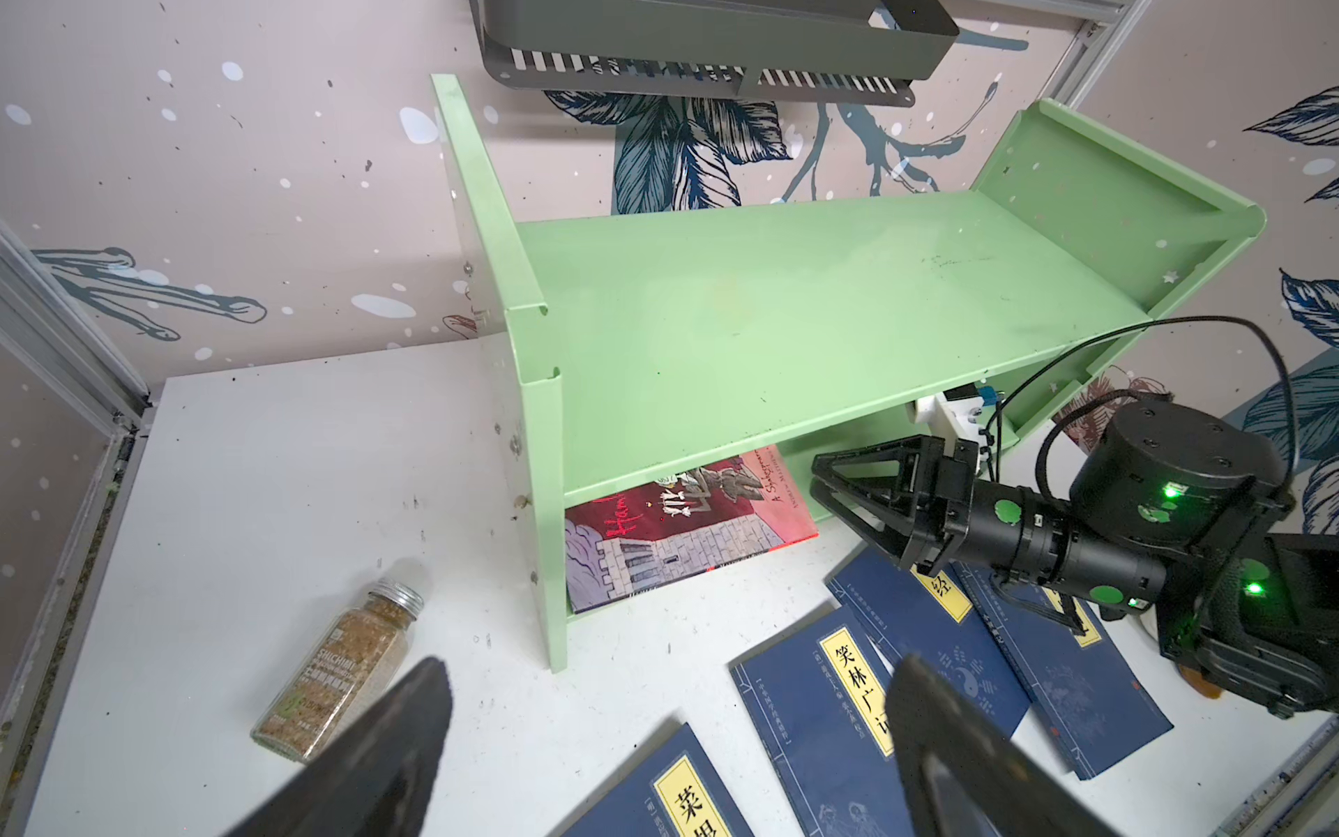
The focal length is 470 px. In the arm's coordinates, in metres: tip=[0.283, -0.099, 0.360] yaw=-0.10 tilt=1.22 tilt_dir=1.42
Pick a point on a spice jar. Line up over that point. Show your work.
Spice jar: pixel (346, 672)
Spot straight below the gripper: (589, 823)
Error right in the picture ~ -0.182 m
Error up in the picture ~ 0.074 m
Picture right, in the arm's axes = (cos(yaw), sin(yaw)) = (cos(-0.10), sin(-0.10)) = (0.995, -0.100)
Picture up, in the arm's axes = (-sin(yaw), cos(yaw)) = (0.100, 0.995)
Move = error right * picture right + error up * picture up = -0.182 * (0.995, -0.100) + 0.074 * (0.100, 0.995) = (-0.174, 0.092) m
New position = tip + move = (0.283, -0.099) + (-0.174, 0.092) = (0.109, -0.007) m
Length of the move = sqrt((-0.174)**2 + 0.092**2) = 0.197 m
Already lined up (within 0.02 m)? 0.197 >= 0.02, so no
